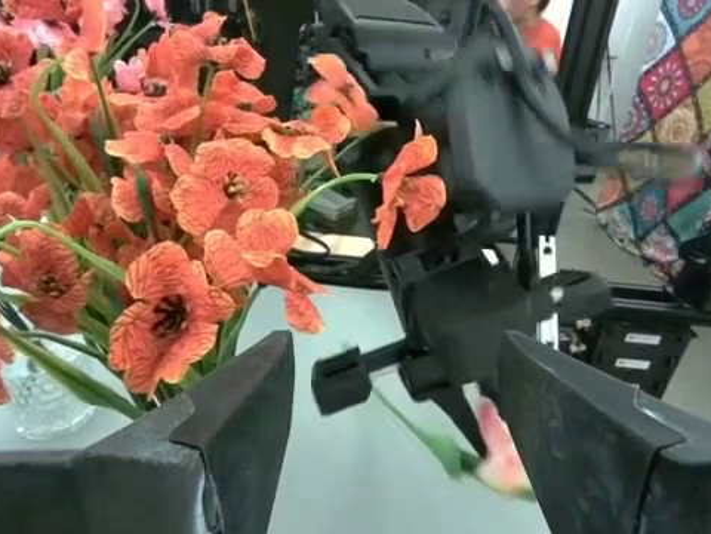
Along the camera's viewing axis, point (70, 134) is 17.3 cm out.
Relative to the camera, point (372, 466) is deeper than point (616, 445) by 33.5 cm.
In this photo, of point (181, 312) and point (536, 404), the one closer to the camera is point (536, 404).
The distance between the lens and point (342, 333) is 56.5 cm.
Point (59, 187) appears at a camera distance of 17.5 cm.
